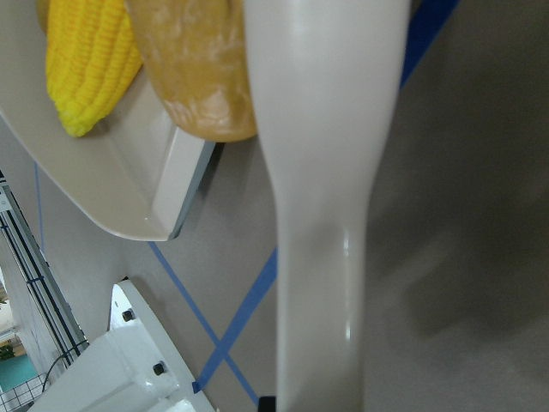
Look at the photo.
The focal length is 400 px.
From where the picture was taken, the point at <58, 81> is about 8.7 inches away.
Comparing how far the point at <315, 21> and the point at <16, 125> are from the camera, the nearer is the point at <315, 21>.
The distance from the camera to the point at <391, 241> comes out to 6.0 inches.
